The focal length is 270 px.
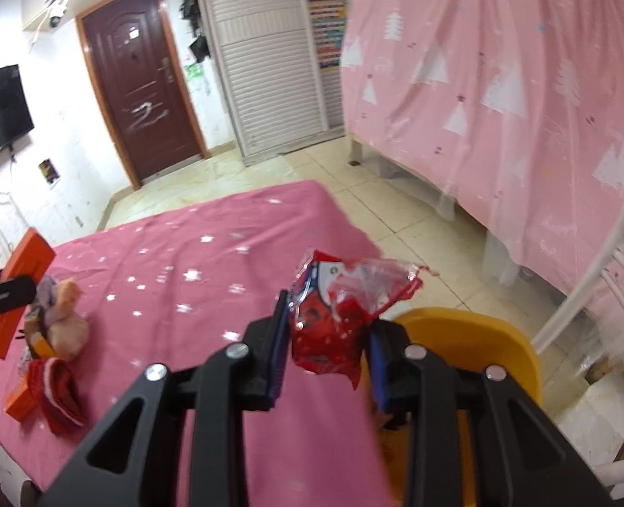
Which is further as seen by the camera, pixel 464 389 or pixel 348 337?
pixel 348 337

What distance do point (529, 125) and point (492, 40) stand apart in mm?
358

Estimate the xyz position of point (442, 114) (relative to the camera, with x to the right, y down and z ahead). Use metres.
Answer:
(0.559, -0.595, 0.961)

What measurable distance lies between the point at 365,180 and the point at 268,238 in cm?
155.6

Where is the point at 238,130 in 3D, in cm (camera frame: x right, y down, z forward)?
(-59.5, -96.0, 193.9)

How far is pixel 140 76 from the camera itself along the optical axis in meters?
1.76

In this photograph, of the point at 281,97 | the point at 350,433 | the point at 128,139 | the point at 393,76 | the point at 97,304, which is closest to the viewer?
the point at 350,433

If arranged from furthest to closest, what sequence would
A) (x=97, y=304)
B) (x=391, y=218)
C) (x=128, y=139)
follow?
(x=128, y=139) → (x=391, y=218) → (x=97, y=304)

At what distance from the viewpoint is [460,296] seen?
0.99m

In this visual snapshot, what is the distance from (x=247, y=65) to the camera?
161.8 cm

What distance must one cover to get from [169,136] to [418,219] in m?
2.41

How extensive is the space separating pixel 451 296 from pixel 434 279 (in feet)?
0.37

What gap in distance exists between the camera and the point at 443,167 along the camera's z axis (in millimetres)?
1045

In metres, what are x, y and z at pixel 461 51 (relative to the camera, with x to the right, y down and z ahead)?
(0.585, -0.794, 0.728)

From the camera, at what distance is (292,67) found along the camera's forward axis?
1.75 m

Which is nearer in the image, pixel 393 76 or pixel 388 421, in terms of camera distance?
pixel 388 421

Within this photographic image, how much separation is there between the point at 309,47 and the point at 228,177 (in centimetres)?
124.7

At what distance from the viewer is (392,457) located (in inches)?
13.15

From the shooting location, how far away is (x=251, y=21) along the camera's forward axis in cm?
139.1

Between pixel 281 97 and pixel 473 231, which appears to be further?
pixel 281 97

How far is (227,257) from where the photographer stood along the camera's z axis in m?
0.25

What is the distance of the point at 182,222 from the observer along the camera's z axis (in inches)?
12.12

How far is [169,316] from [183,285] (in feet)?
0.12
